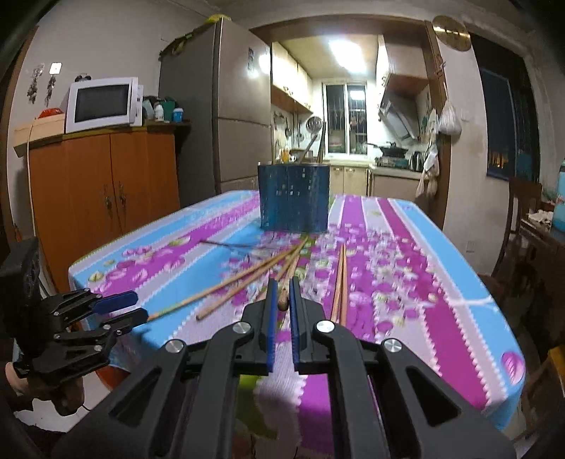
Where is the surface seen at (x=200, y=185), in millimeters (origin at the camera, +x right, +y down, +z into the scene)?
(-469, -274, 1140)

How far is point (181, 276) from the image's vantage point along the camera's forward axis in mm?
290

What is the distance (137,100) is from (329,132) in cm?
328.0

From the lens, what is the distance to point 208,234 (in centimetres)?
44.7

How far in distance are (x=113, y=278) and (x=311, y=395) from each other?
0.34 m

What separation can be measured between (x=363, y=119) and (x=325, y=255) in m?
3.69

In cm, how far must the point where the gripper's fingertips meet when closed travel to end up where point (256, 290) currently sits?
14.4

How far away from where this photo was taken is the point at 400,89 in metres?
1.57

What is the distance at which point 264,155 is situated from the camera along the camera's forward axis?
1399 mm

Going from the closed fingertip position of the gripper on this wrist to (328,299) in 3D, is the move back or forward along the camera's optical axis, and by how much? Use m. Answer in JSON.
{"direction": "forward", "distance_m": 0.112}

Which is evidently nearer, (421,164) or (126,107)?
(126,107)

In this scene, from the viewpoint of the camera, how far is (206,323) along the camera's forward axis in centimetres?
20.5

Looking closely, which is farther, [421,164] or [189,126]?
[421,164]

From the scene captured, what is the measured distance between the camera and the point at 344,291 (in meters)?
0.25

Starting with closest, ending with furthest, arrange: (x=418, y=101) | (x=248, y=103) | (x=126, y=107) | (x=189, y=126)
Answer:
(x=126, y=107) → (x=189, y=126) → (x=248, y=103) → (x=418, y=101)

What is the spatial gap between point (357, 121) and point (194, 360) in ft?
12.96

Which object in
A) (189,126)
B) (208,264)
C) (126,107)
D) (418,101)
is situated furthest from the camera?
(418,101)

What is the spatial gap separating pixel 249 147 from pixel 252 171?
0.16 meters

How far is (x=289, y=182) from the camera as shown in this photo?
0.40m

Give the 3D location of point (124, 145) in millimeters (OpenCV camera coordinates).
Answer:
(-721, -400, 727)

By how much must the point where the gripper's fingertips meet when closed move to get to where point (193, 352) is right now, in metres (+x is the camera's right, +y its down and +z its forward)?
(-0.035, 0.008, -0.061)

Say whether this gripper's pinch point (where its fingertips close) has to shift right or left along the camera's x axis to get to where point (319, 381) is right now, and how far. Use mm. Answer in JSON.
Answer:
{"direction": "right", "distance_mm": 27}

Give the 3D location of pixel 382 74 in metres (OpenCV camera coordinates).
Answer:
(1.006, -1.616, 1.578)

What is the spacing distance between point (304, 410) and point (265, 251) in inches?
10.79

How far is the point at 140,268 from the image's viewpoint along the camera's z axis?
1.017ft

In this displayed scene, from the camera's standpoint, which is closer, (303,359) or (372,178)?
(303,359)

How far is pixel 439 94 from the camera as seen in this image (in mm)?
1002
